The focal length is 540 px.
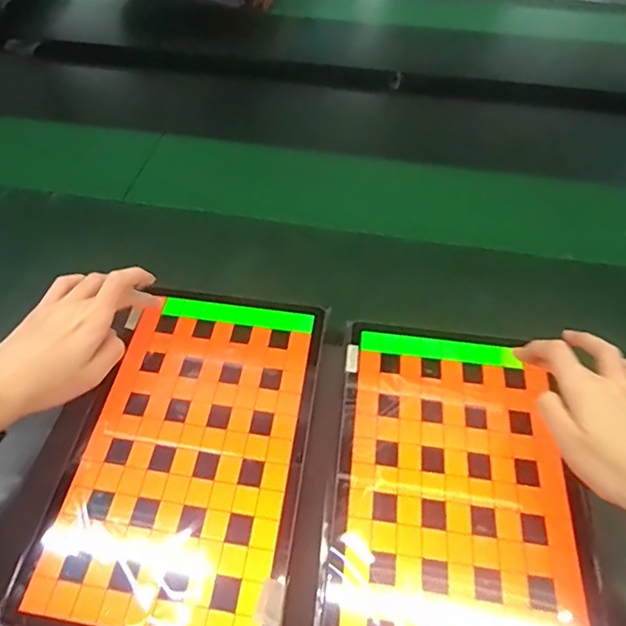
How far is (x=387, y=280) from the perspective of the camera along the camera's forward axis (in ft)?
1.814

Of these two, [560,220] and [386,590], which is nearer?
[386,590]

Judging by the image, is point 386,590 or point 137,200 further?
point 137,200

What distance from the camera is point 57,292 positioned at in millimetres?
413

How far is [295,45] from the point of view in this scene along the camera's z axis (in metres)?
0.963

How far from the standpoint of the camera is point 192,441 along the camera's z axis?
0.407 meters

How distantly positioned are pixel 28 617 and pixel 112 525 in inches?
2.52

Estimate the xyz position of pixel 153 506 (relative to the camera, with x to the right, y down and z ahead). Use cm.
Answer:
(-10.8, 12.8, 38.4)

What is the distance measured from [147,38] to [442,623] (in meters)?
0.881

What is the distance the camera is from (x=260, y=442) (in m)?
0.407

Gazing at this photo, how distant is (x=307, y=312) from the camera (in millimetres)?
468

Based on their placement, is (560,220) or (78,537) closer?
(78,537)

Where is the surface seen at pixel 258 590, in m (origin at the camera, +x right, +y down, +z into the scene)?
(-0.034, 0.168, 0.360)

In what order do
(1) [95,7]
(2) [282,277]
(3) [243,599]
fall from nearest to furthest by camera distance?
(3) [243,599]
(2) [282,277]
(1) [95,7]

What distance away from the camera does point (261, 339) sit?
1.487 feet

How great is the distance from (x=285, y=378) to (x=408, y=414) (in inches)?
3.83

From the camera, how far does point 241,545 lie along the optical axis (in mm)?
372

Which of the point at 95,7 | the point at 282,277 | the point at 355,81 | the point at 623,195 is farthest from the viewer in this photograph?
the point at 95,7

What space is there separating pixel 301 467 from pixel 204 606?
3.95 inches

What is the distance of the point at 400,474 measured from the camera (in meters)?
0.397

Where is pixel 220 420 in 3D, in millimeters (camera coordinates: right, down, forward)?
(-69, 78, 416)

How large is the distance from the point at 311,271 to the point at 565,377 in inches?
10.30

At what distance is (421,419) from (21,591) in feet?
0.929
